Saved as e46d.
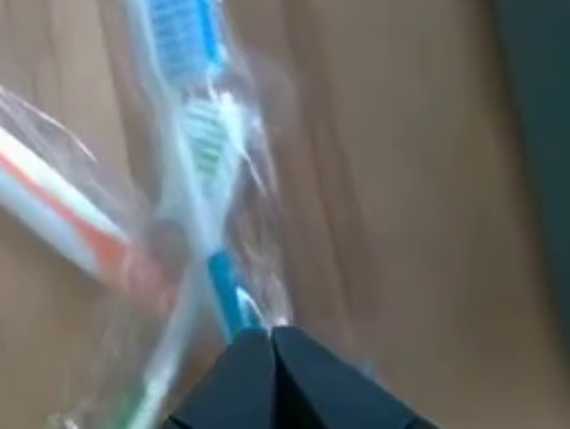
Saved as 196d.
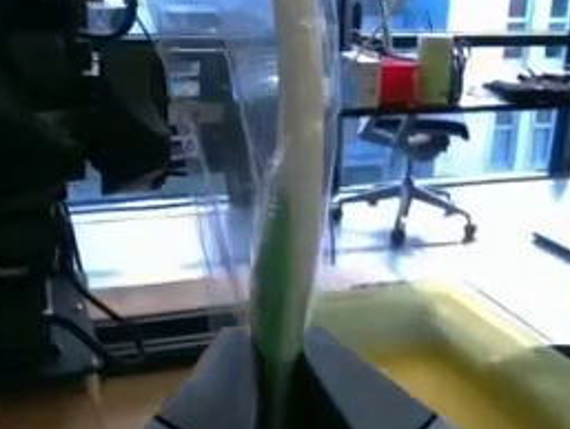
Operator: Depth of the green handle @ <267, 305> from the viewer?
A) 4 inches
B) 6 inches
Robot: A
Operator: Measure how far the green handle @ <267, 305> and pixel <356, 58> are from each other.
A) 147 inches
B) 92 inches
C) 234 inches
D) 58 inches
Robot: B
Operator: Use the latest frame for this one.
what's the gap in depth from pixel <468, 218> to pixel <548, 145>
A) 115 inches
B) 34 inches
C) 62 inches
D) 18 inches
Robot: B
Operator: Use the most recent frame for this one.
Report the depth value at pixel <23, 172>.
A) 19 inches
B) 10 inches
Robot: B
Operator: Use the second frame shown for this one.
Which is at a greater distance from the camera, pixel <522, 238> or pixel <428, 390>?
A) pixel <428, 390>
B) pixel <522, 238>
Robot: B
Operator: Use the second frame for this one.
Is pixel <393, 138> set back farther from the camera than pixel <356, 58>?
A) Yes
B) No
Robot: A
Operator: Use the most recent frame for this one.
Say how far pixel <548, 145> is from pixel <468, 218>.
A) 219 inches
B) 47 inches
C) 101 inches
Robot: B
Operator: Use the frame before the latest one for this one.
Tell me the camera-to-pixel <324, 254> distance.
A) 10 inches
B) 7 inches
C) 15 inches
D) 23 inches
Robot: B
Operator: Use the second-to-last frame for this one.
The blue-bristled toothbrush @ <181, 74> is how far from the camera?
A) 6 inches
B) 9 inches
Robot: A
